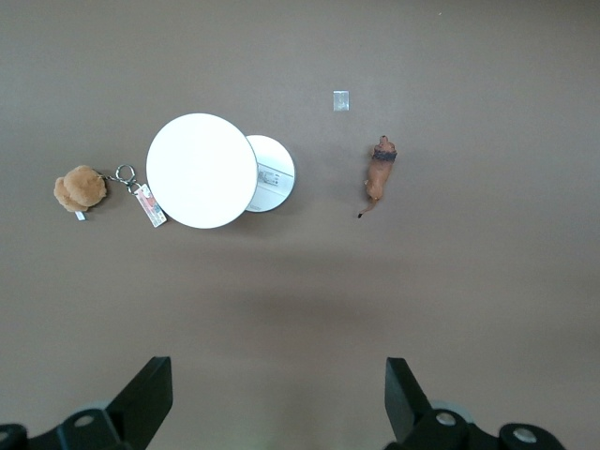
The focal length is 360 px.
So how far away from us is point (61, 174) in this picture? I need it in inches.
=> 23.8 in
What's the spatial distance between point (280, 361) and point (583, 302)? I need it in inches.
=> 20.6 in
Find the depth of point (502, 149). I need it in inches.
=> 22.4 in
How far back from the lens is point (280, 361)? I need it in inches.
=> 25.3 in
